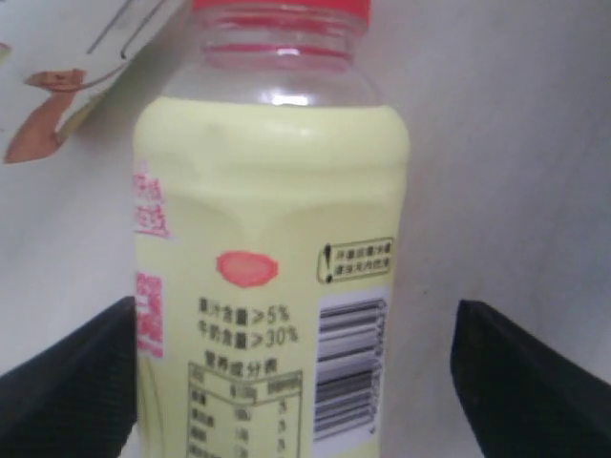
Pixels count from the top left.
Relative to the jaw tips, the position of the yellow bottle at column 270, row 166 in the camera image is higher.
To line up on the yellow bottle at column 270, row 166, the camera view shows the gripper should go up.
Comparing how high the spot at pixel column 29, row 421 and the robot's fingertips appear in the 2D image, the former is lower.
